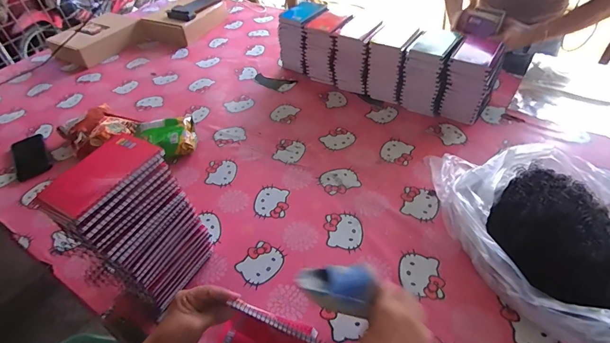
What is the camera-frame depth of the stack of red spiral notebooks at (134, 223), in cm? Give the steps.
Edge pixels: (80, 161), (201, 268)
True size across the line of sight ≈ 24.4 cm
Size in pixels = √((201 - 80)² + (268 - 161)²) = 162 px
Focal length ≈ 350 px
Distance from the camera = focal length · true size / size in pixels = 350 · 24.4 / 162 = 52.7 cm
